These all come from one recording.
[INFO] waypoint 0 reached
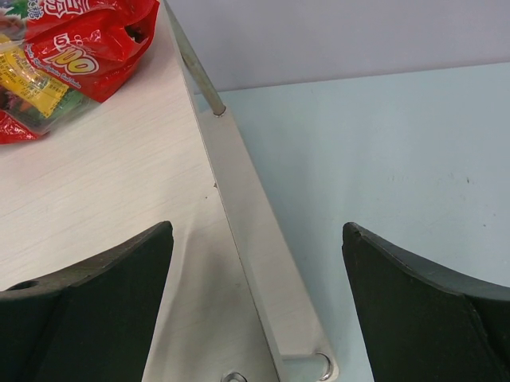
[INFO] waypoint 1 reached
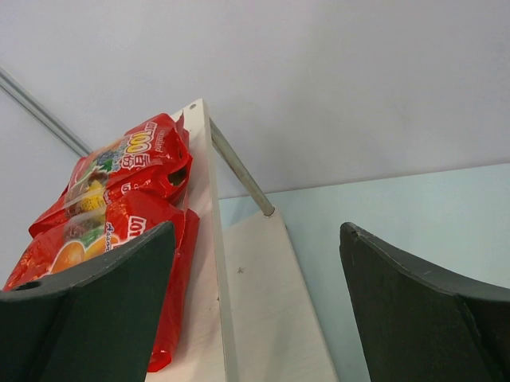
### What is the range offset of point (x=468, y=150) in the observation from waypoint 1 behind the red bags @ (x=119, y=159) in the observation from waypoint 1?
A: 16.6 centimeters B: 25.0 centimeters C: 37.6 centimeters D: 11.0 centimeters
B

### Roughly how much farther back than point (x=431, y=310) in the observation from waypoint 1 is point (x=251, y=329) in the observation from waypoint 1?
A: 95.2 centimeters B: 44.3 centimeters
B

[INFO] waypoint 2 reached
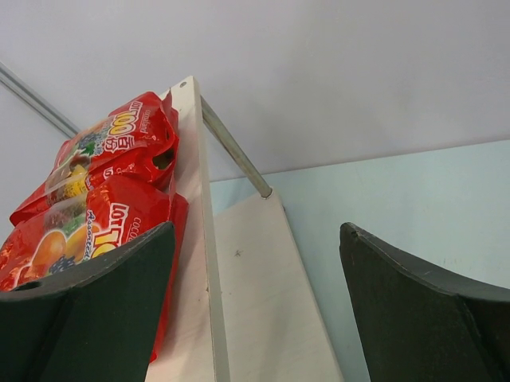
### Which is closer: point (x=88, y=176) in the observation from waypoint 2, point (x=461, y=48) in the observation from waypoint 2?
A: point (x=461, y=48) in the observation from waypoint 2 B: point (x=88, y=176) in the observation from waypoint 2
B

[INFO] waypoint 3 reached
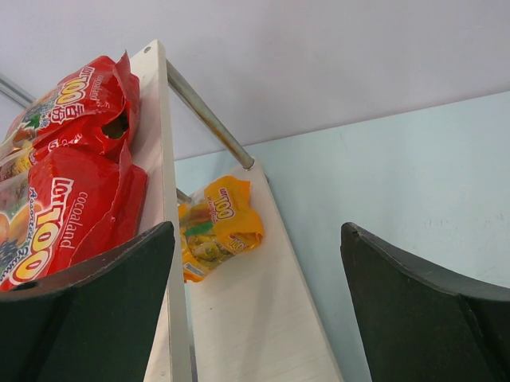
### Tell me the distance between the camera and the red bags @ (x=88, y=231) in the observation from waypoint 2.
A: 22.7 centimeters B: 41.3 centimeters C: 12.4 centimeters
A

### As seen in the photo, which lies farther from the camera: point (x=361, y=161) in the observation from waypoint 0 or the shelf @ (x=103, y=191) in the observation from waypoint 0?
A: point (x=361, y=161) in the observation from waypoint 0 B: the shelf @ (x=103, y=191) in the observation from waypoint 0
A

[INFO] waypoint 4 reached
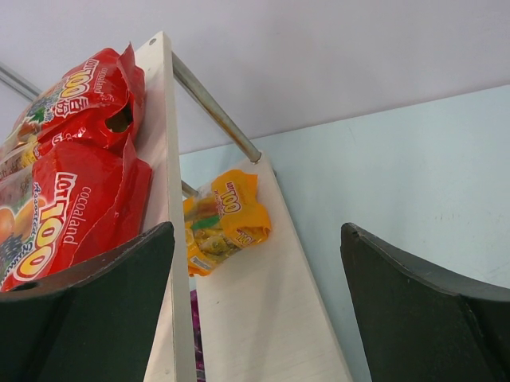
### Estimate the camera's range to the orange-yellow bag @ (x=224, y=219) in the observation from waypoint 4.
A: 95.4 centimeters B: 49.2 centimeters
B

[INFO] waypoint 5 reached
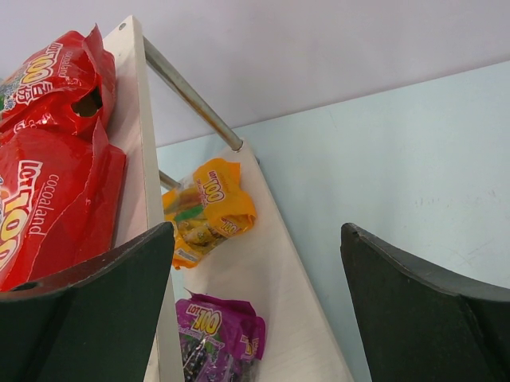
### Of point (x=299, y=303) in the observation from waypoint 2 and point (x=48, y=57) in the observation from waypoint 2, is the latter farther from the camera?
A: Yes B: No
A

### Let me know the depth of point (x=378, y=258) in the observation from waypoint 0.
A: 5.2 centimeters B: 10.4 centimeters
B

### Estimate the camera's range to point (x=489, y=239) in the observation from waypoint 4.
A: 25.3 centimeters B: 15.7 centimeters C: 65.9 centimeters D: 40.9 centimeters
D

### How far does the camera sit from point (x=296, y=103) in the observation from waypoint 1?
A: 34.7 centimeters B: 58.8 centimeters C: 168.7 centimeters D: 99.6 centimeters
B

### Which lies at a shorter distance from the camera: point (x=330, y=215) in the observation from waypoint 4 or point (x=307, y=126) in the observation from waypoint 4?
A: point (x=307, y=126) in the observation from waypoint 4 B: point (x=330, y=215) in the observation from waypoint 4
B

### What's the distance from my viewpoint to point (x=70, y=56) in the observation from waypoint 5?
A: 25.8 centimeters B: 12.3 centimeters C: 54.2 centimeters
A

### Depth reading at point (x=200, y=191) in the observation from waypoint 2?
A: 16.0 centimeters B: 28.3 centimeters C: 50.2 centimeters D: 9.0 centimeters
B

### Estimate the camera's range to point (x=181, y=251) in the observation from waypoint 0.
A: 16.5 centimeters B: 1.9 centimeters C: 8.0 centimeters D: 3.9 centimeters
A

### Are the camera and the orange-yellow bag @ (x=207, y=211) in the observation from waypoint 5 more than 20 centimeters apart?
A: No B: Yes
B

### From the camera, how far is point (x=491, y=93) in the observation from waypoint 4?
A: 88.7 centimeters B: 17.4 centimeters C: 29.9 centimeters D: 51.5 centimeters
D

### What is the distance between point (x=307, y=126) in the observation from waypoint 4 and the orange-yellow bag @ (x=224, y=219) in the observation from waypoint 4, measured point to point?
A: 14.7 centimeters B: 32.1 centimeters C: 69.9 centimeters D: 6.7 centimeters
B

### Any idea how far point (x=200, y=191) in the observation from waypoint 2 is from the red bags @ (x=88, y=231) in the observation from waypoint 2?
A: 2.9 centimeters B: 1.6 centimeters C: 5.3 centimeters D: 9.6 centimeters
D

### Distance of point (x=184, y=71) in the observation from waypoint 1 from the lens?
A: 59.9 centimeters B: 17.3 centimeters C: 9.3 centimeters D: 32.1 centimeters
A

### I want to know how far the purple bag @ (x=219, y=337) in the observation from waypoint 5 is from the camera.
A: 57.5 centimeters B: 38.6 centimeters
B

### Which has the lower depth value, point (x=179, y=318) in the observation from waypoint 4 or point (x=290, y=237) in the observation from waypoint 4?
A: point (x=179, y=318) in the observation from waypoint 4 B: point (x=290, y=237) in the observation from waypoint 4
A

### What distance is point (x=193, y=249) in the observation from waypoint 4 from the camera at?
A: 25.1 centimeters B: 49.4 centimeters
B

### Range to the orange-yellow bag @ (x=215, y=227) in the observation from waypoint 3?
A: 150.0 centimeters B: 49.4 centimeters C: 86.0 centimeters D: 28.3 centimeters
B

